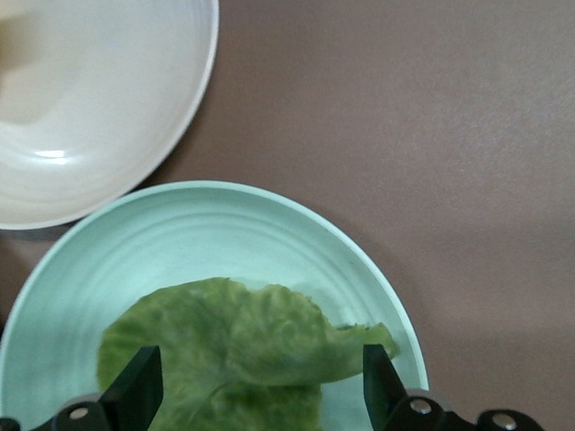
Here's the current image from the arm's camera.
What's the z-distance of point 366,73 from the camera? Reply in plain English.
Its depth is about 19.5cm.

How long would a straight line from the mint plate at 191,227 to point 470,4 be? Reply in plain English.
Around 16.8cm, point to point.

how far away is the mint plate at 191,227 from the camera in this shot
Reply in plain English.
19.1cm or so.

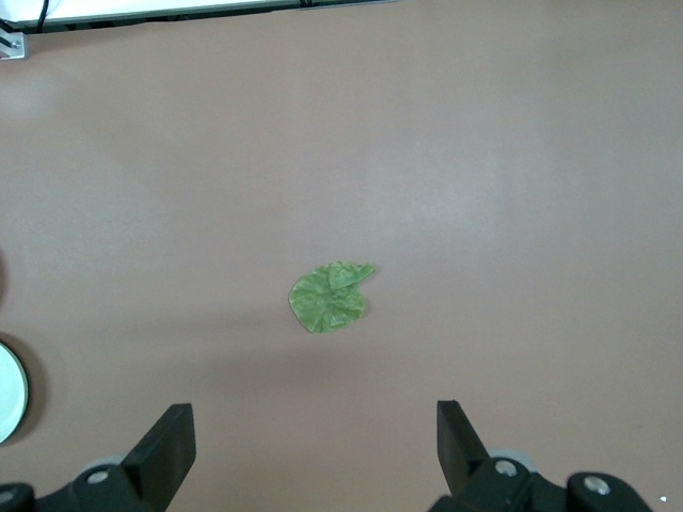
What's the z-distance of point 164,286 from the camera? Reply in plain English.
Its depth is about 66.4cm.

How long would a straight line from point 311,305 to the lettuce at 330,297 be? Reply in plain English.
Around 3.3cm, point to point.

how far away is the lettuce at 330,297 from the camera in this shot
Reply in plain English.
64.7cm or so.

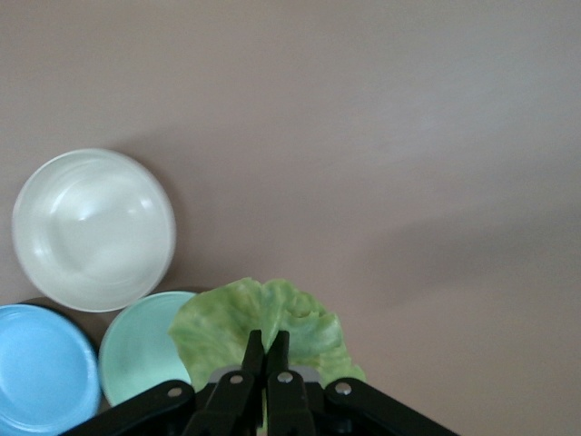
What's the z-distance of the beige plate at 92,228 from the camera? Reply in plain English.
Its depth is about 43.3cm.

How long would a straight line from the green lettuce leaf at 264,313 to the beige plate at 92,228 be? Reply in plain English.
Around 36.4cm, point to point.

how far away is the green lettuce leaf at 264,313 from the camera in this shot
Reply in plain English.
15.8cm or so.

